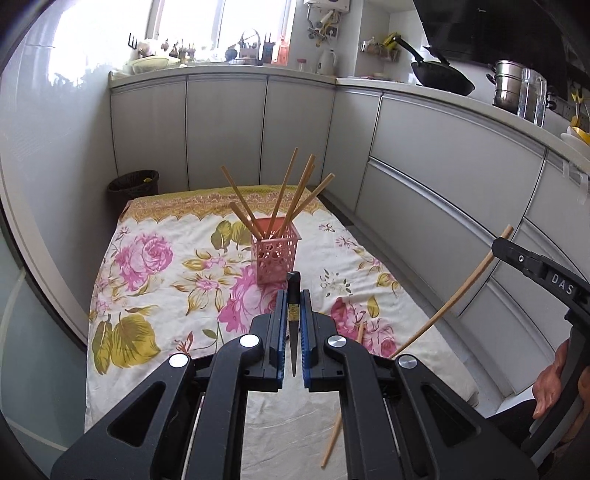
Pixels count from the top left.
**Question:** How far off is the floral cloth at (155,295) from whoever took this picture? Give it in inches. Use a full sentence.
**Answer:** The estimated depth of the floral cloth at (155,295) from the camera is 13.6 in.

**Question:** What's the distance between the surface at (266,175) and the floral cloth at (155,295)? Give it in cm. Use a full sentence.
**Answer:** The segment joining the surface at (266,175) and the floral cloth at (155,295) has a length of 104.1 cm.

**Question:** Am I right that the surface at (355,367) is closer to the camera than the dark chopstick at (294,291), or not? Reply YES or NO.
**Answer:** YES.

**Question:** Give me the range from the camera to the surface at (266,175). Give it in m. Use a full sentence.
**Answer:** The range from the camera to the surface at (266,175) is 1.269 m.

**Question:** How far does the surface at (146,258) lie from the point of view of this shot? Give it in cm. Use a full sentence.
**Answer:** In camera coordinates, the surface at (146,258) has a depth of 41.4 cm.

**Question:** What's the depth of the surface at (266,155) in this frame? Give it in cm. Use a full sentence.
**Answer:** In this image, the depth of the surface at (266,155) is roughly 118.9 cm.

